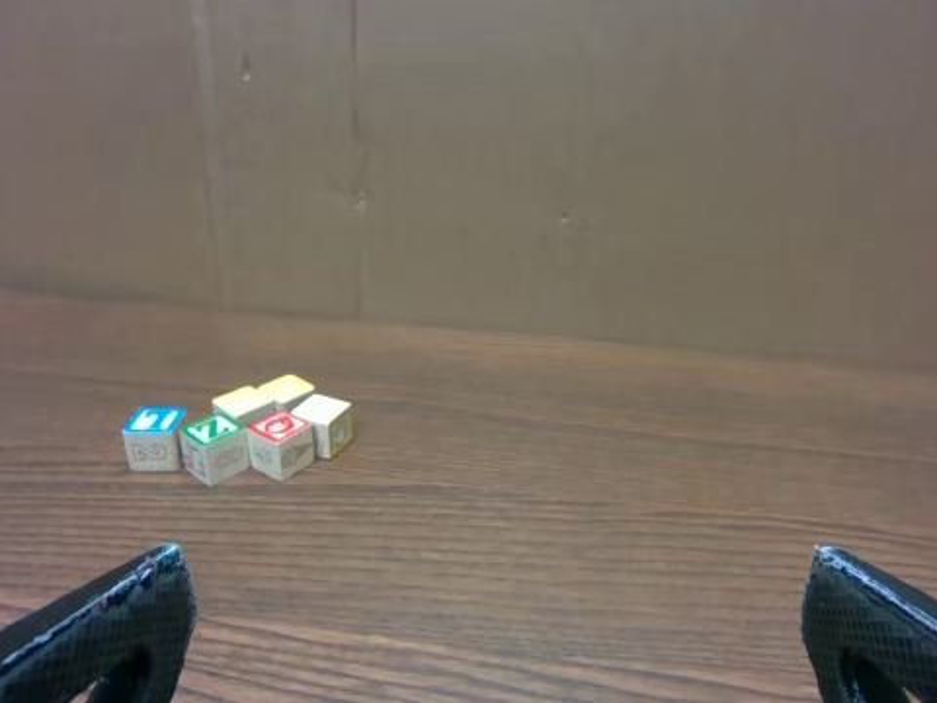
Operator: How far is the pale cube near column 151, row 432 from the end effector fingertips? Tell me briefly.
Robot: I estimate 368 mm.
